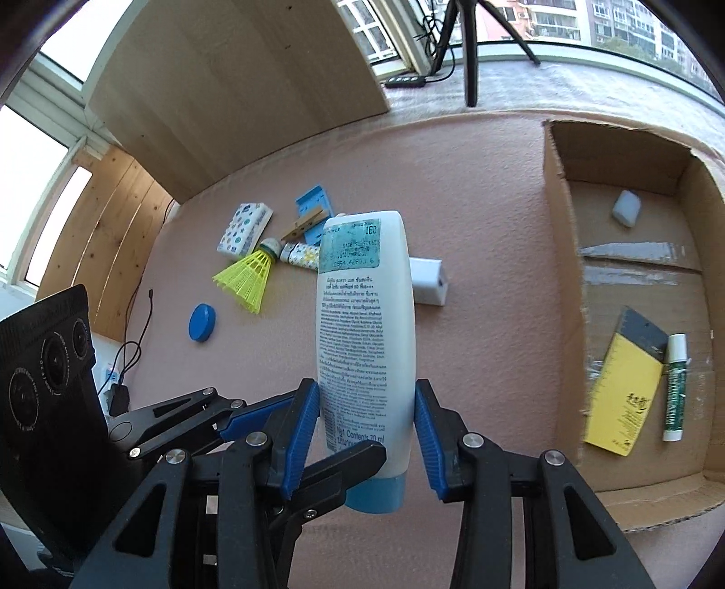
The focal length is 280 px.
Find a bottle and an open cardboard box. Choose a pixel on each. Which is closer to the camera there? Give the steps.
Bottle: at (367, 317), depth ≈ 10.8 cm
Open cardboard box: at (562, 272), depth ≈ 15.3 cm
Compare the depths: 10.8 < 15.3
Closer: bottle
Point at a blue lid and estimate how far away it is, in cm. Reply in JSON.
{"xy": [202, 323], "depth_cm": 31.0}
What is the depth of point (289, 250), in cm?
27.6
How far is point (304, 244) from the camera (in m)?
0.28
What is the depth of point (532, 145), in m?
0.20
